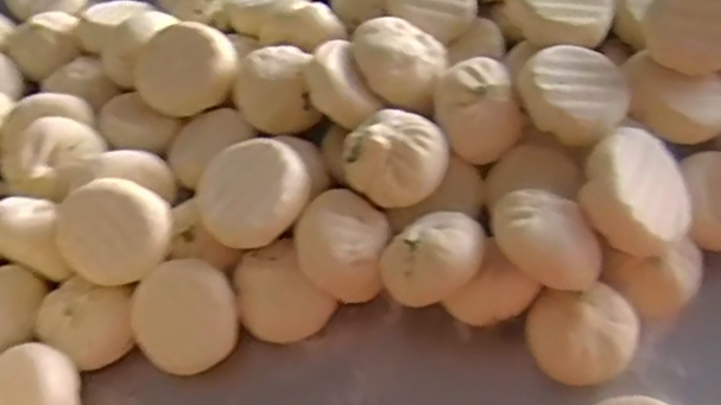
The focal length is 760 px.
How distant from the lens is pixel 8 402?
514mm

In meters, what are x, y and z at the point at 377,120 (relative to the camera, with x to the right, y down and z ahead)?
(0.012, -0.059, 0.545)

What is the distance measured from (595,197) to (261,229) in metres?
0.228

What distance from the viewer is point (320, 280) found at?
21.31 inches

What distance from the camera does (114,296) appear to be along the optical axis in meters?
0.563

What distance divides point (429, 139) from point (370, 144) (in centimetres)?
4.2

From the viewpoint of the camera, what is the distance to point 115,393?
1.855 feet

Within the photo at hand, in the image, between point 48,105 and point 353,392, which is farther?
point 48,105

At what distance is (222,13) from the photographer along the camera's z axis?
2.373 feet

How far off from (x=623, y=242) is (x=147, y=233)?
0.329 metres

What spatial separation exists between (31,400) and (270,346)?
6.21 inches

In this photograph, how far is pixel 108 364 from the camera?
0.558 m

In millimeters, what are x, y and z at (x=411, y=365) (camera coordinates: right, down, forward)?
(37, 117, 547)

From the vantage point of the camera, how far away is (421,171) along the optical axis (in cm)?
53.0

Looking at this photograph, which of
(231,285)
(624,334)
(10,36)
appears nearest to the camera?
(624,334)

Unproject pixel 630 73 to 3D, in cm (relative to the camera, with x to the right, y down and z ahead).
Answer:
(19.6, -9.4, 54.0)

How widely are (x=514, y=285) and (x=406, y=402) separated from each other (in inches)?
4.46

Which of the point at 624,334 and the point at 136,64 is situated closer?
the point at 624,334

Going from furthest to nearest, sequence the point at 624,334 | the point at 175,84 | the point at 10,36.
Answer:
the point at 10,36 → the point at 175,84 → the point at 624,334

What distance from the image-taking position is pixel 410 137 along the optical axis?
530 mm

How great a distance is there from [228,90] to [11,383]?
266 millimetres

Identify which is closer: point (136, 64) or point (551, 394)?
point (551, 394)

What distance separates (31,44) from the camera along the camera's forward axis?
721 mm
